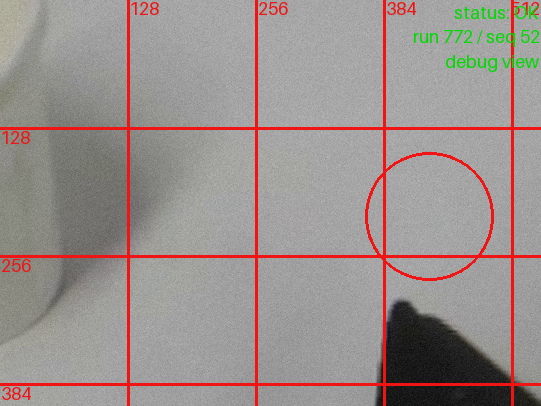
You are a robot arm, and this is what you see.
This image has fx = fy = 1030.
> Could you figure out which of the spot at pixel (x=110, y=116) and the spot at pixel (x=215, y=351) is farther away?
spot at pixel (x=110, y=116)
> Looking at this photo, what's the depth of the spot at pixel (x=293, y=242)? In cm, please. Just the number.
28.9
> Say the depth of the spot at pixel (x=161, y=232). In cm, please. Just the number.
28.8
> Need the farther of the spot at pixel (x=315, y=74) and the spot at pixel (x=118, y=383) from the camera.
spot at pixel (x=315, y=74)
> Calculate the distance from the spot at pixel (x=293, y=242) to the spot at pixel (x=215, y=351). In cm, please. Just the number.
4.3
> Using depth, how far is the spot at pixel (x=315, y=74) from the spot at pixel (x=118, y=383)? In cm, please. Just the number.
13.3
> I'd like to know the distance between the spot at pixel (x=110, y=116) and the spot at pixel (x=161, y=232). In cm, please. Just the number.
5.2
